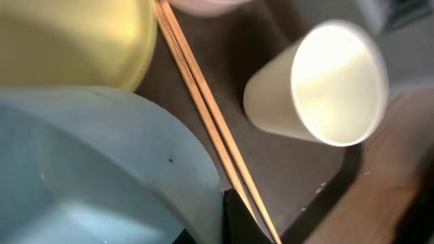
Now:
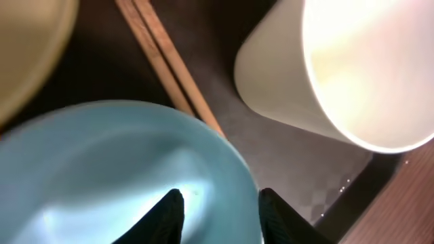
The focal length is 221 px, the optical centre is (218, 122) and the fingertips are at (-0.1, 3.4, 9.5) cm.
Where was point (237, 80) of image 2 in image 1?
[245, 104]
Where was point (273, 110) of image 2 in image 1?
[272, 123]
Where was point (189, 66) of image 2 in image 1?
[212, 92]
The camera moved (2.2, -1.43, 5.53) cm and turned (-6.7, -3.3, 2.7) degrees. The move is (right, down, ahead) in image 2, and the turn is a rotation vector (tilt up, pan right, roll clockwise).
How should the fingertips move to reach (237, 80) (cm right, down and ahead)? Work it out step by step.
In image 1: (245, 104)
Lens distortion: small
Corrected for the turn = (245, 104) rotated by (6.7, 3.3, -2.7) degrees = (257, 76)
Parallax in x = 257 - 237 = 20 px
Pixels from centre = 257 - 218 = 39 px
Depth = (focal length * move right - pixels from centre * move ahead) / parallax = (221 * 2.2 - 39 * 5.53) / 20 = (486.2 - 215.67) / 20 = 270.53 / 20 = 13.5 cm
Right of the camera = (x - centre x) * depth / focal length = (237 - 218) * 13.5 / 221 = 1.2 cm
Down from the camera = (y - centre y) * depth / focal length = (80 - 122) * 13.5 / 221 = -2.6 cm
From the fingertips = (right, down, depth) - fingertips = (1.2, -2.6, 13.5) - (-0.1, 3.4, 9.5) = (1.3, -6.0, 4.0) cm
Between the fingers? no
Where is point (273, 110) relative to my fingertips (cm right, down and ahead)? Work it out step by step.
In image 1: (272, 123)
Lens distortion: small
Corrected for the turn = (272, 123) rotated by (6.7, 3.3, -2.7) degrees = (286, 94)
Parallax in y = 94 - 110 = -16 px
Pixels from centre = 94 - 122 = -28 px
Depth = (focal length * move down - pixels from centre * move ahead) / parallax = (221 * (-1.43) - (-28) * 5.53) / (-16) = (-316.03 - (-154.84)) / (-16) = -161.19 / (-16) = 10.1 cm
Right of the camera = (x - centre x) * depth / focal length = (273 - 218) * 10.1 / 221 = 2.5 cm
Down from the camera = (y - centre y) * depth / focal length = (110 - 122) * 10.1 / 221 = -0.5 cm
From the fingertips = (right, down, depth) - fingertips = (2.5, -0.5, 10.1) - (-0.1, 3.4, 9.5) = (2.6, -3.9, 0.6) cm
Between the fingers? no
